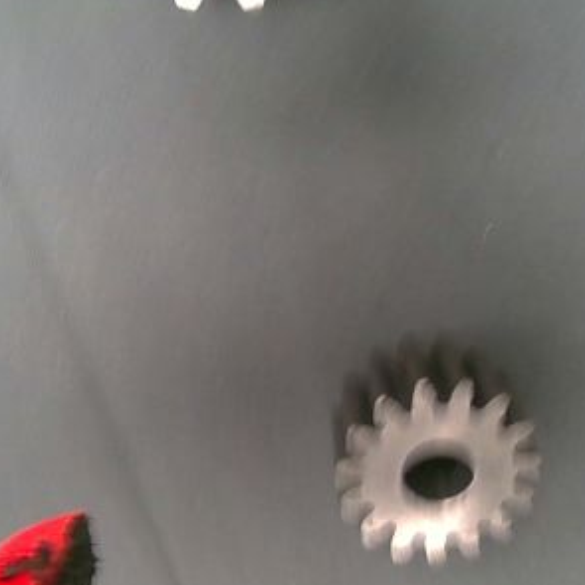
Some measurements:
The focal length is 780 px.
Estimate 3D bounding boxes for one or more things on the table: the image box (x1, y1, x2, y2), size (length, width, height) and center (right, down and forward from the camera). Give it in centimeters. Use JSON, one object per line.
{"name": "small metal gear", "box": [335, 343, 541, 565], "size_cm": [4.1, 4.0, 2.7], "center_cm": [3.0, 3.3, 16.8]}

